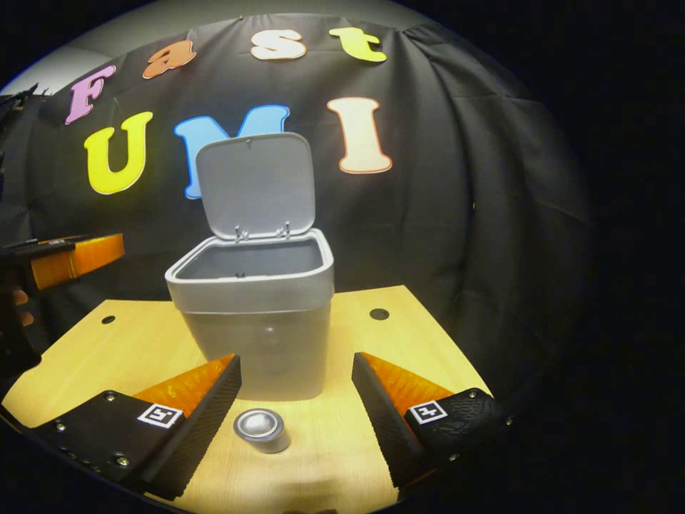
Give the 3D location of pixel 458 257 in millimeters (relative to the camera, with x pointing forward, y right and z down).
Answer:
(809, 456, -1)

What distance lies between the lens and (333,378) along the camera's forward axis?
395 mm

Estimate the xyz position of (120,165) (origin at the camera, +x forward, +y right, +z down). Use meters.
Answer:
(0.393, -0.664, -0.345)

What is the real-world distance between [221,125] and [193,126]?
0.303 ft

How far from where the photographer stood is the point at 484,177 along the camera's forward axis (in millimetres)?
626

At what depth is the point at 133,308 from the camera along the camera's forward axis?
48.7cm

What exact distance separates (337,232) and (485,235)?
519mm

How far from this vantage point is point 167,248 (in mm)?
557

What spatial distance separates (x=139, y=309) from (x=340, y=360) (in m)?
0.64

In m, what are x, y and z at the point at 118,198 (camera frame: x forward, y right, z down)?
(0.434, -0.691, -0.226)

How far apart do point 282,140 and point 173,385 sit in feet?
1.26

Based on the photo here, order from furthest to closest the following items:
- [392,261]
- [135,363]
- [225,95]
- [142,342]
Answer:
[392,261]
[225,95]
[142,342]
[135,363]

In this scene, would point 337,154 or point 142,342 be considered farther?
point 337,154

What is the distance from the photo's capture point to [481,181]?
25.18 inches

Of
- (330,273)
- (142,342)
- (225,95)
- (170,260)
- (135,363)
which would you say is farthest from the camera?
(170,260)

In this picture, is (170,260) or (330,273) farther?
(170,260)

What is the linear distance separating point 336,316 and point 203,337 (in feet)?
1.36

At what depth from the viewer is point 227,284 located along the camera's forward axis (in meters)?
0.21

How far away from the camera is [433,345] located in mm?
493

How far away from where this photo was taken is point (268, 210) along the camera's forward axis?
1.248 feet

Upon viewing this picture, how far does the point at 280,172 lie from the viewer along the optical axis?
35.0 centimetres

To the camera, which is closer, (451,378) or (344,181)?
(451,378)

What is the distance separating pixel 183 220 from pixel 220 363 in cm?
62.3
